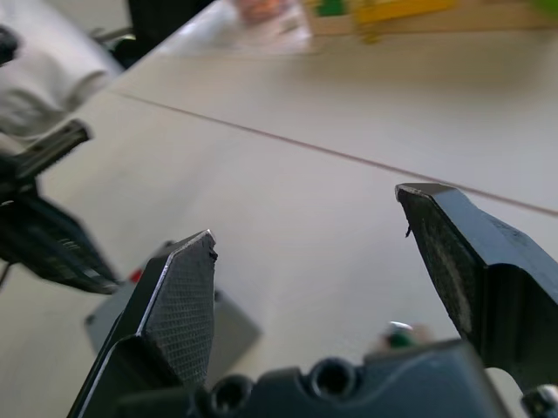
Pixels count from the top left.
Tell me whether the spot at column 51, row 231 is closer to the camera than the spot at column 307, row 28. (yes/no) -> yes
Tell me whether the spot at column 221, row 128 is closer to the camera than the spot at column 30, row 232. (yes/no) -> no
Tell me whether the spot at column 322, row 151 is closer to the camera than the spot at column 520, row 290. (yes/no) -> no
What distance is the spot at column 180, row 291 from the camera at? Answer in centimeters. Answer in a sentence. -> I'd estimate 7.8 cm.
